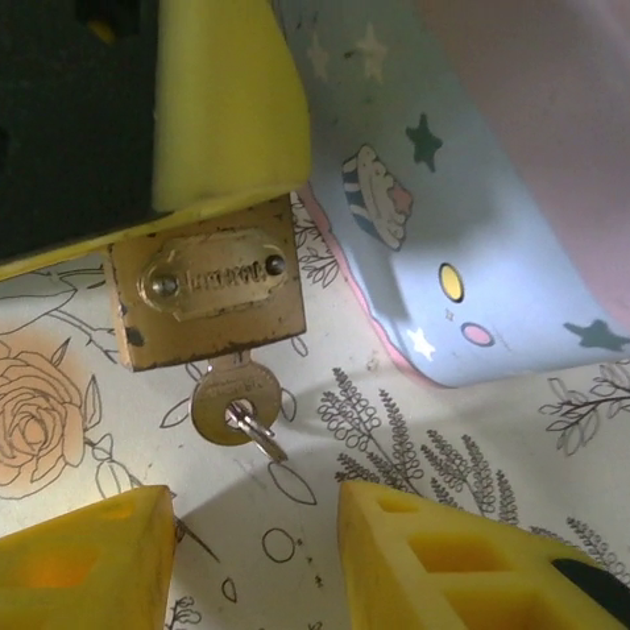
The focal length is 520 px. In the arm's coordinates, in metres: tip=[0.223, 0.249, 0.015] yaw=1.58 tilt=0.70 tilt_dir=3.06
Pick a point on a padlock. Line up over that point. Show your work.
Padlock: at (207, 298)
Where the gripper would land: (255, 507)
Error right in the image ≈ -0.009 m
Error up in the image ≈ 0.032 m
Image right, in the arm's axes = (cos(yaw), sin(yaw)) = (cos(1.58), sin(1.58)) = (-0.009, 1.000)
Image up, in the arm's axes = (-sin(yaw), cos(yaw)) = (-1.000, -0.009)
Move = error right × image right + error up × image up = -0.009 × (-0.009, 1.000) + 0.032 × (-1.000, -0.009) = (-0.032, -0.009) m
Target = tip + move = (0.223, 0.249) + (-0.032, -0.009) = (0.191, 0.240) m
Length of the move = √((-0.032)² + (-0.009)²) = 0.033 m
Lined up before moving (within 0.02 m)? 0.033 ≥ 0.02, so no
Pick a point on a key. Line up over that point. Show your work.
Key: at (235, 403)
Where the gripper would land: (255, 507)
Error right in the image ≈ -0.004 m
Error up in the image ≈ 0.019 m
Image right, in the arm's axes = (cos(yaw), sin(yaw)) = (cos(1.58), sin(1.58)) = (-0.009, 1.000)
Image up, in the arm's axes = (-sin(yaw), cos(yaw)) = (-1.000, -0.009)
Move = error right × image right + error up × image up = -0.004 × (-0.009, 1.000) + 0.019 × (-1.000, -0.009) = (-0.019, -0.004) m
Target = tip + move = (0.223, 0.249) + (-0.019, -0.004) = (0.204, 0.245) m
Length of the move = √((-0.019)² + (-0.004)²) = 0.019 m
Lined up before moving (within 0.02 m)? 0.019 < 0.02, so yes
